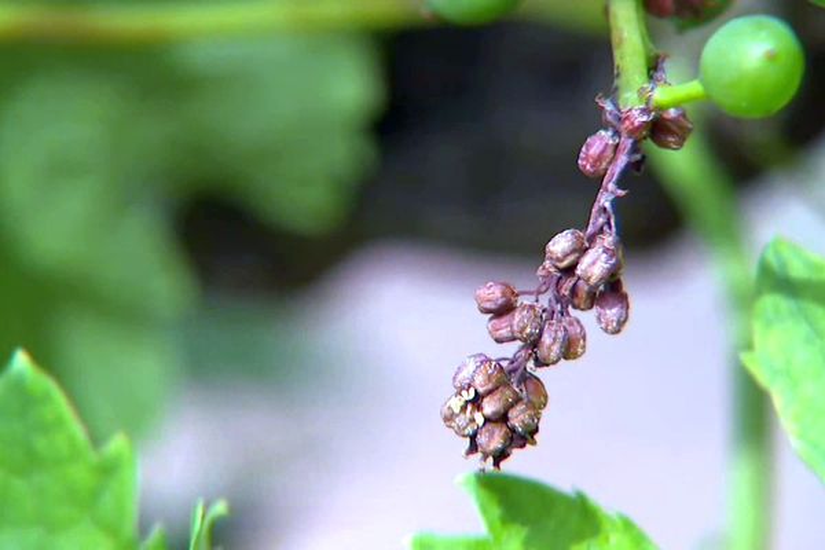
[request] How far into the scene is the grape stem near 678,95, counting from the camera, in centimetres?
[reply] 13.8 centimetres
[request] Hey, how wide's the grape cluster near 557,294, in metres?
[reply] 0.009 metres
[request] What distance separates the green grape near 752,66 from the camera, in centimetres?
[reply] 13.8 centimetres
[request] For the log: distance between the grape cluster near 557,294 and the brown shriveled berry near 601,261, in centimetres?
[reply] 0.5 centimetres
